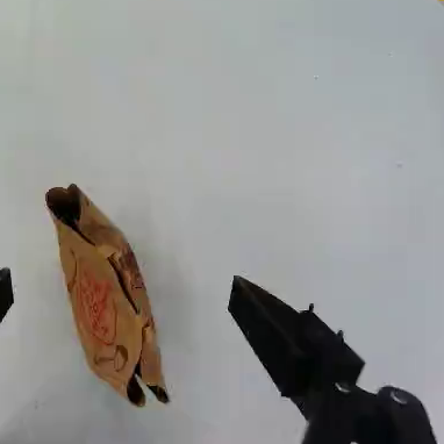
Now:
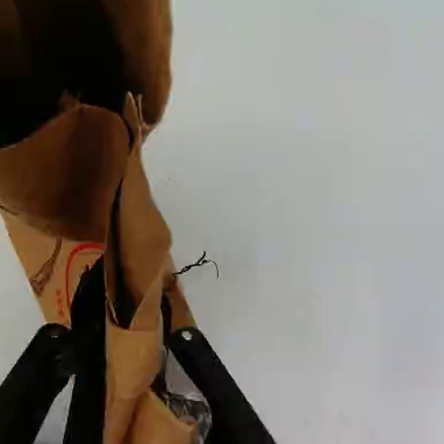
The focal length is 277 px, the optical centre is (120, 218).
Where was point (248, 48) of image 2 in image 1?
[203, 138]
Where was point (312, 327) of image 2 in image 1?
hidden
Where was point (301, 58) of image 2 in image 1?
[240, 143]
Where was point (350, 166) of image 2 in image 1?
[285, 214]
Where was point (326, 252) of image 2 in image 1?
[276, 278]
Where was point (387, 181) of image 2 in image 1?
[314, 223]
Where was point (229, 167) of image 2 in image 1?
[197, 218]
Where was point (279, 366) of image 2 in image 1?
[254, 374]
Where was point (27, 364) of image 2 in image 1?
on the gripper
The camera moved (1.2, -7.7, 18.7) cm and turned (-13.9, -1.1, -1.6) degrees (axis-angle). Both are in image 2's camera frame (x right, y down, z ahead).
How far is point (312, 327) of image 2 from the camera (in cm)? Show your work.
Same point in image 1: hidden, so can't triangulate
Estimated depth ≈ 54.8 cm
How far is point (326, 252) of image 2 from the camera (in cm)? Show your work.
Same point in image 1: (276, 278)
Lens distortion: small
With the camera's turn undone = (276, 278) rotated by (13.9, 1.1, 1.6) degrees = (278, 214)
Parallax in x = 278 - 326 = -48 px
Pixels from centre = 278 - 120 = 158 px
Depth = (focal length · move right - pixels from centre · move ahead) / parallax = (277 · 1.2 - 158 · 18.7) / (-48) = (332.4 - 2954.6) / (-48) = -2622.2 / (-48) = 54.6 cm
